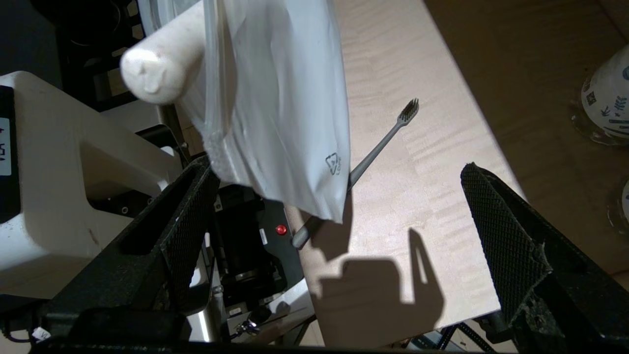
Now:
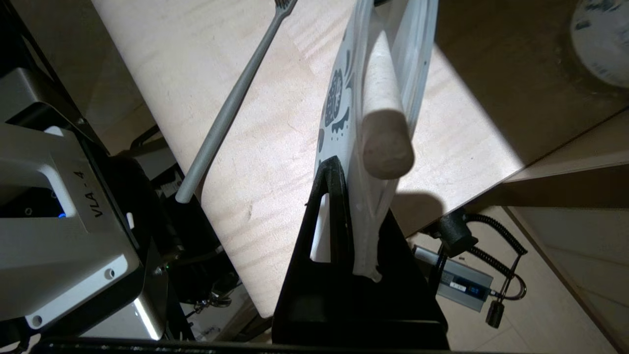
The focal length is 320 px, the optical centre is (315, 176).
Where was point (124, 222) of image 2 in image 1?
[202, 240]
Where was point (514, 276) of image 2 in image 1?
out of view
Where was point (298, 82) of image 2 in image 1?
[404, 177]
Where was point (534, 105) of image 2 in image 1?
[585, 241]
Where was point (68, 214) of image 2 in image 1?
hidden
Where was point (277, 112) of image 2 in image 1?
[383, 195]
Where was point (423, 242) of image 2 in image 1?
hidden
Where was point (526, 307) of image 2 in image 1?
out of view
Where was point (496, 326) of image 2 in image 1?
out of view
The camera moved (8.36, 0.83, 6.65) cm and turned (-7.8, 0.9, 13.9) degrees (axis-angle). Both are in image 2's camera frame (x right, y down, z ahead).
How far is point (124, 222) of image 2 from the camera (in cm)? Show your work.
Match in image 1: (202, 240)
Lens distortion: small
Corrected for the turn = (202, 240) rotated by (7.8, -0.9, -13.9) degrees = (212, 221)
Disparity in x = 212 − 124 = 88 px
Pixels from centre = 212 − 315 = -103 px
Depth = (focal length × move right − pixels from centre × move ahead) / disparity = (320 × 8.36 − (-103) × 6.65) / 88 = (2675.2 − (-684.95)) / 88 = 3360.15 / 88 = 38.2 cm
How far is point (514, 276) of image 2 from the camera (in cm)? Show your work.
Match in image 1: out of view, so can't triangulate
Estimated depth ≈ 89.8 cm
